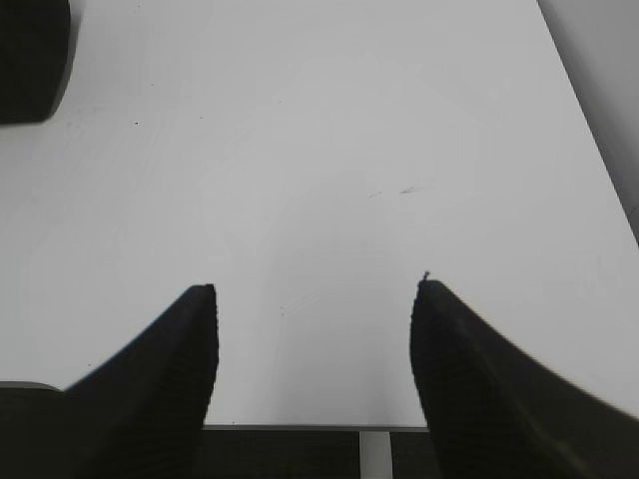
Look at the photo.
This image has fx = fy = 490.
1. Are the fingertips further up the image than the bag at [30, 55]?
No.
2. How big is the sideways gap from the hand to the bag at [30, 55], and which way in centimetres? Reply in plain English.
22.0 cm left, more or less.
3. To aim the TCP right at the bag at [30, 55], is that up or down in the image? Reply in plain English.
Up, in its own frame.
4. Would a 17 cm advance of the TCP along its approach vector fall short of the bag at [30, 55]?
yes
